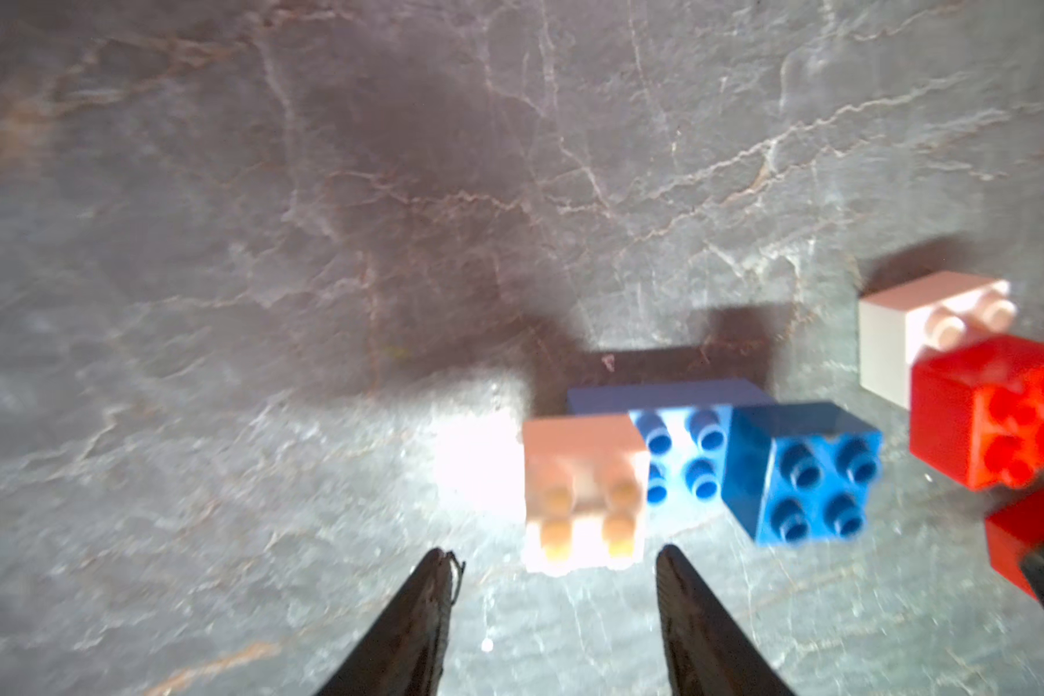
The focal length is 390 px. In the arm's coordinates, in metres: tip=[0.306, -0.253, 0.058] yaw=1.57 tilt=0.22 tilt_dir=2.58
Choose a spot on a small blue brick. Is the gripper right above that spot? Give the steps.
Small blue brick: at (802, 467)
Spot straight below the gripper: (551, 550)
Gap right in the picture ≈ 0.066 m
Gap up in the picture ≈ 0.018 m
Picture right, in the arm's axes = (cos(yaw), sin(yaw)) = (cos(1.57), sin(1.57)) = (0.001, 1.000)
Picture up, in the arm's axes = (-sin(yaw), cos(yaw)) = (-1.000, 0.001)
Move = gap right × picture right + gap up × picture up = 0.066 × (0.001, 1.000) + 0.018 × (-1.000, 0.001) = (-0.018, 0.066) m
Goal = tip + move = (0.306, -0.253) + (-0.018, 0.066) = (0.288, -0.187) m
Length of the move = √((-0.018)² + 0.066²) = 0.068 m
Lined up (within 0.02 m)? 0.068 ≥ 0.02, so no
